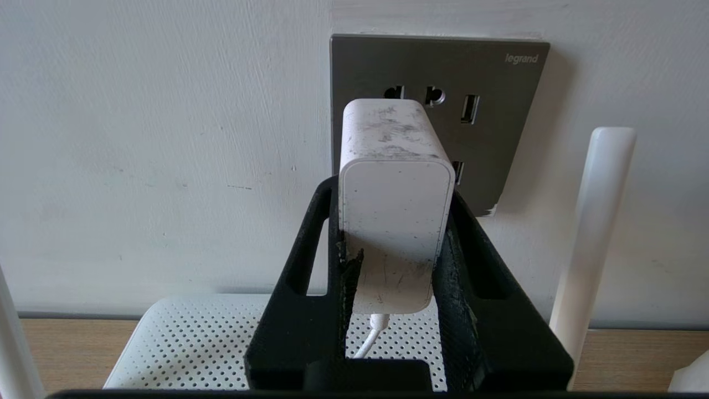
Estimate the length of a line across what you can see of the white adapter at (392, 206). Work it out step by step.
Actual size ≈ 2.9 cm
Opposite edges: (339, 205), (448, 208)
Size in pixels = √((448 − 339)² + (208 − 205)²) = 109 px
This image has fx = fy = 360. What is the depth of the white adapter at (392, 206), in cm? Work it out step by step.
Depth = focal length × actual size / size in pixels = 360 × 2.9 / 109 = 9.6 cm
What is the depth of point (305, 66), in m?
0.154
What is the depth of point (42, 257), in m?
0.216
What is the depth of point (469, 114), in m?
0.156
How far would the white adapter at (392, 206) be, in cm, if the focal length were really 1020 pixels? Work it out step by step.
Depth = focal length × actual size / size in pixels = 1020 × 2.9 / 109 = 27.1 cm
